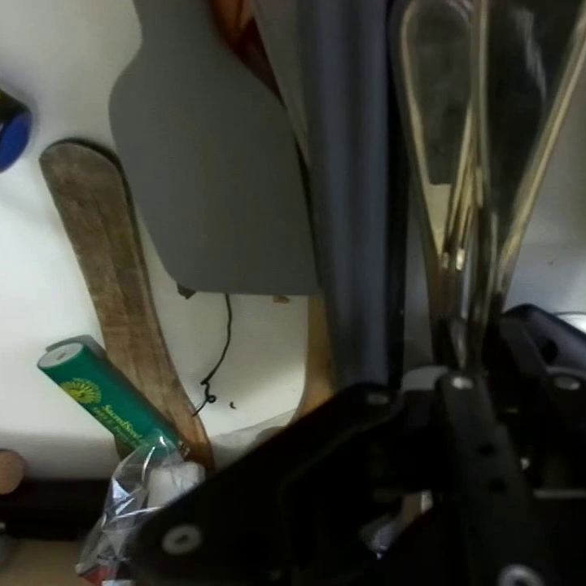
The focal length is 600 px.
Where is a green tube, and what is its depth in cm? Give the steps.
Position in the image: (80, 371)
Endpoints: (53, 347), (153, 436)
Span in the image = sqrt((153 - 53)^2 + (436 - 347)^2) = 134 px
Real span: about 5.9 cm
Distance = focal length * real span / span in the image = 600 * 5.9 / 134 = 26.4 cm
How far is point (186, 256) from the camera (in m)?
0.205
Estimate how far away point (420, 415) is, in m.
0.124
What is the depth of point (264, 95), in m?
0.165
